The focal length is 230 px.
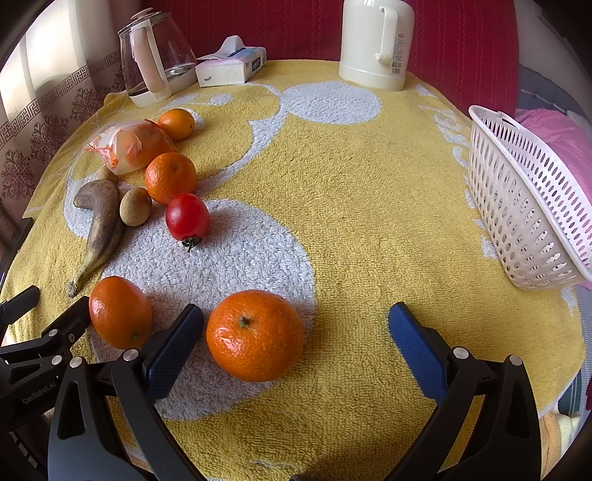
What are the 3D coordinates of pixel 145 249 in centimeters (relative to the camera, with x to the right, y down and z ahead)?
(-10.2, 0.5, 13.4)

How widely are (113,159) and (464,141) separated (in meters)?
0.381

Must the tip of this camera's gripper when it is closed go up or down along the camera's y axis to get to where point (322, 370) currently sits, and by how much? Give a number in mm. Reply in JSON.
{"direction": "down", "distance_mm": 23}

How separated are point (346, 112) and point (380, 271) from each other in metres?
0.200

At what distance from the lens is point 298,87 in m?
0.276

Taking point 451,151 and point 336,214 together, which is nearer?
point 336,214

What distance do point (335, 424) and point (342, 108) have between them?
291mm

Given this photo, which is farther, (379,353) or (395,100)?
(395,100)

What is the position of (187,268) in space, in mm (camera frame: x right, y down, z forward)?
(-63, 15, 126)

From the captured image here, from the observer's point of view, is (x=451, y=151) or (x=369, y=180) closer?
(x=369, y=180)

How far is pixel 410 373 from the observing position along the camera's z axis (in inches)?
3.46

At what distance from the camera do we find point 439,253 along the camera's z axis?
126 millimetres

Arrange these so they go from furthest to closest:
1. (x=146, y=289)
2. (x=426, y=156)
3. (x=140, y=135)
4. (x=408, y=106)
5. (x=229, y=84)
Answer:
(x=229, y=84), (x=408, y=106), (x=426, y=156), (x=140, y=135), (x=146, y=289)

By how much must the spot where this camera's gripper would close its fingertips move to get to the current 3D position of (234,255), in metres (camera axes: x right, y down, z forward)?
(-0.035, -0.029, 0.001)

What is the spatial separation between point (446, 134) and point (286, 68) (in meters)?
0.315

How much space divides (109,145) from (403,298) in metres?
0.256

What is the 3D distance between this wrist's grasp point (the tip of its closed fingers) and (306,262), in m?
0.026

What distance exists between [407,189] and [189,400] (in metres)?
0.197

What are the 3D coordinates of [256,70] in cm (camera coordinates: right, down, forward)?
(-6.7, -32.0, 33.1)

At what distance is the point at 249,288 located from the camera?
0.119 m

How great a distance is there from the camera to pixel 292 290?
0.117 metres

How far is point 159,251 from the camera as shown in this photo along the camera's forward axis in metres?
0.133

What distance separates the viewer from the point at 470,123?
26.1 centimetres

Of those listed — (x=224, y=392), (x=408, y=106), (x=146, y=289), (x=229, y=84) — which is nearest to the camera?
(x=224, y=392)

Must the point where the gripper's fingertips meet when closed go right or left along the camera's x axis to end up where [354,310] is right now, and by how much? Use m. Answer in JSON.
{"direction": "right", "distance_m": 0.030}

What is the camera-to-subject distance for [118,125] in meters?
0.147

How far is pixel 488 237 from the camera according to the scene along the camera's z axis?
13.0 centimetres
